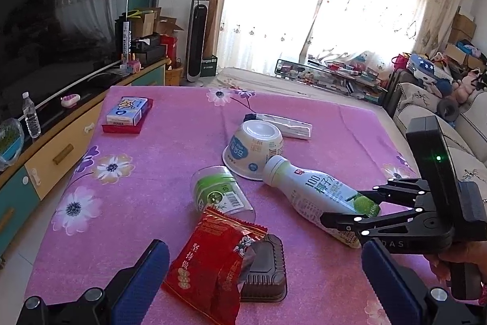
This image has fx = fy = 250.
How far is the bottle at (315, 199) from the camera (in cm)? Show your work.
Physical size ~ 5.7 cm
Edge pixels: (304, 217), (330, 176)
Size in the image = sqrt((330 - 304)**2 + (217 - 176)**2) = 49 px
Depth = focal length * physical size / size in the image = 250 * 5.7 / 49 = 29.1 cm
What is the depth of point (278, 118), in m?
0.420
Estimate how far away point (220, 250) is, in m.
0.173
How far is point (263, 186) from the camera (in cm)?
32.8
